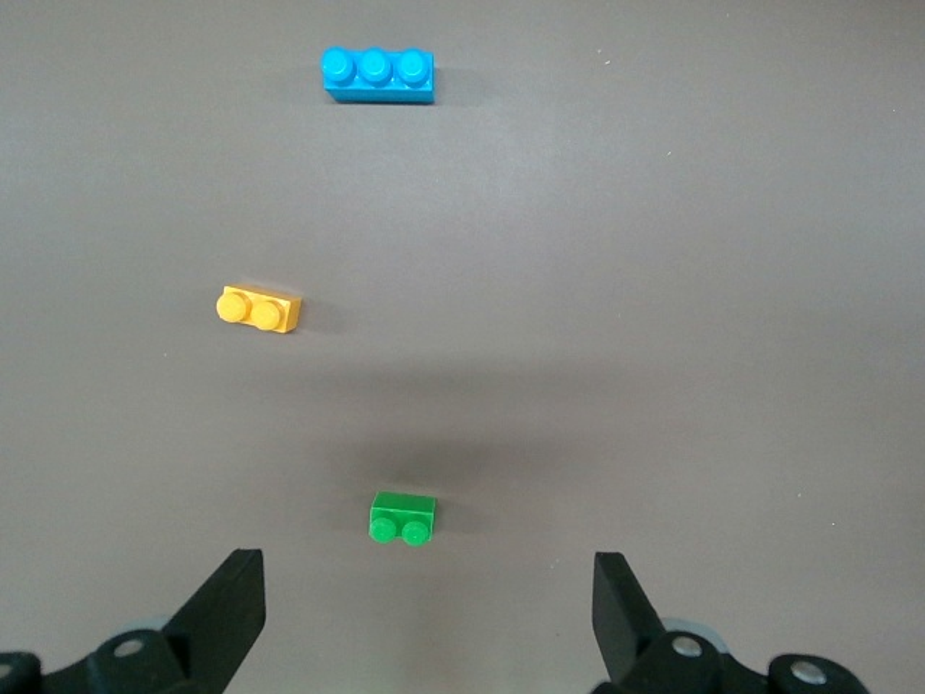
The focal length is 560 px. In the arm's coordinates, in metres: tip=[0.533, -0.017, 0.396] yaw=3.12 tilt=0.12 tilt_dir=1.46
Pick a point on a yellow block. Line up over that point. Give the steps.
Yellow block: pixel (265, 310)
Where the gripper would land: (460, 330)
Offset right in the picture ≈ -0.177 m
Offset up in the picture ≈ 0.031 m
Picture right, in the arm's axes = (cos(yaw), sin(yaw)) = (cos(3.12), sin(3.12)) = (-1.000, 0.022)
Picture up, in the arm's axes = (-sin(yaw), cos(yaw)) = (-0.022, -1.000)
Move = offset right × picture right + offset up × picture up = -0.177 × (-1.000, 0.022) + 0.031 × (-0.022, -1.000) = (0.176, -0.035) m
Goal = tip + move = (0.533, -0.017) + (0.176, -0.035) = (0.709, -0.052) m
Length of the move = √(0.176² + (-0.035)²) = 0.179 m
Already lined up (within 0.02 m)? 0.179 ≥ 0.02, so no
